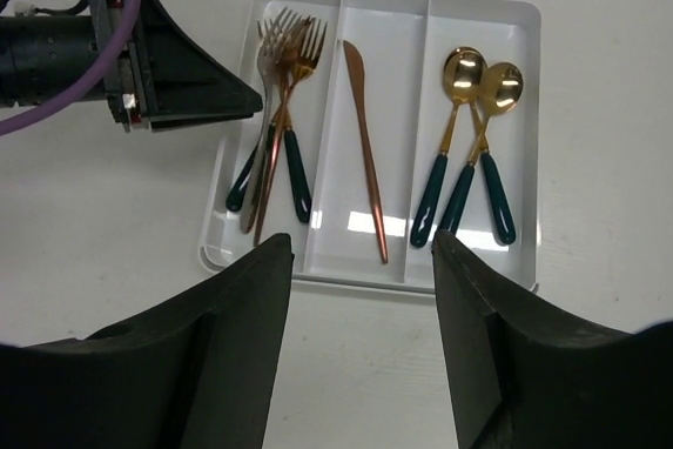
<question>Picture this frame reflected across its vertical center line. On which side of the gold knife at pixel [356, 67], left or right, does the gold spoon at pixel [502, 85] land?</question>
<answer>Left.</answer>
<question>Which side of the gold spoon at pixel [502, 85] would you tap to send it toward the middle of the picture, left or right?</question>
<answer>Right.</answer>
